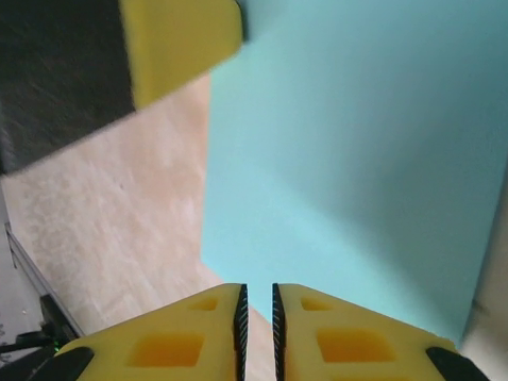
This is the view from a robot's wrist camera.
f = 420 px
| the turquoise sheet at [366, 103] up/down offset (gripper frame) | Up by 3.9 cm. |
| end effector lateral offset to the turquoise sheet | Right by 2.5 cm. |
| sensor-to-turquoise sheet distance | 9.7 cm. |
